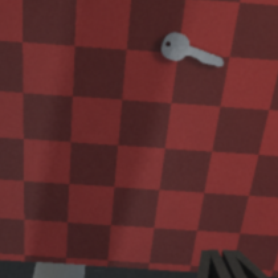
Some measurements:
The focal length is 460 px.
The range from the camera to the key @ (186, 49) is 34.6 cm.
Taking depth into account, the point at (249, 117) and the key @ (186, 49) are 7.7 cm apart.
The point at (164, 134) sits 37.5 cm from the camera.
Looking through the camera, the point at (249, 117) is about 37.4 cm away.
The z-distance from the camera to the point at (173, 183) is 39.2 cm.
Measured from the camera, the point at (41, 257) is 41.3 cm away.
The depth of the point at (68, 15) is 33.5 cm.
